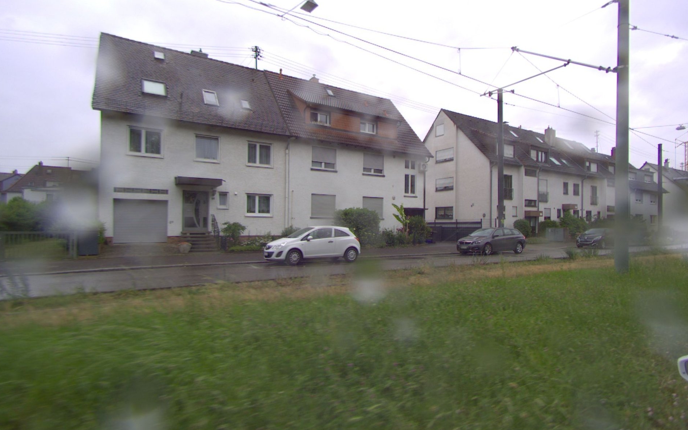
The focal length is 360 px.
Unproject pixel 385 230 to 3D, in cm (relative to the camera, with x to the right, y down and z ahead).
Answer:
(261, 91, 2216)

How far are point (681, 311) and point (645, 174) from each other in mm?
59266

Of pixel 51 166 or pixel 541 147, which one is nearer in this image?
pixel 541 147

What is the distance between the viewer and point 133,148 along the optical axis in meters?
17.7

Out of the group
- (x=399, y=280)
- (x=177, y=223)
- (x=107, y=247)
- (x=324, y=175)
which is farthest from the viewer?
(x=324, y=175)

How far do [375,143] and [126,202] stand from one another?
49.7 ft

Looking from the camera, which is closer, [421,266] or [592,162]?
[421,266]

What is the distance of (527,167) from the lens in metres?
34.1

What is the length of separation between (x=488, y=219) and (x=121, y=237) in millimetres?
27279

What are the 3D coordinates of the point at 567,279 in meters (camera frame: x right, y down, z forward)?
(4.91, 1.37, 7.80)

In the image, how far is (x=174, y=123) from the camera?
18.5 meters

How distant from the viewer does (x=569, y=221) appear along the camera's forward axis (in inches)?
1396

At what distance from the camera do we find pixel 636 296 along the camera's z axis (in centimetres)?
582

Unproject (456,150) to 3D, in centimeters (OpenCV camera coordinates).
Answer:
(1082, -598, 3443)

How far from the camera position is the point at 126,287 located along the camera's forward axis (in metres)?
17.5

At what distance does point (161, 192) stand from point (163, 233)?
2.06 metres

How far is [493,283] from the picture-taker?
6912 mm

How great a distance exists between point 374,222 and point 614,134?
14283 millimetres

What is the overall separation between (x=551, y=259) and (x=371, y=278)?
343 inches

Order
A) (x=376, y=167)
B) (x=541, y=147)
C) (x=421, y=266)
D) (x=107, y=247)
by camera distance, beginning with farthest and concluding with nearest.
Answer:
1. (x=541, y=147)
2. (x=376, y=167)
3. (x=107, y=247)
4. (x=421, y=266)

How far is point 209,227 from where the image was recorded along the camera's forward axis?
1935cm

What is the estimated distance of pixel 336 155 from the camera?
77.0 feet

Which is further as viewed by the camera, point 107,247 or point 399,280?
point 107,247
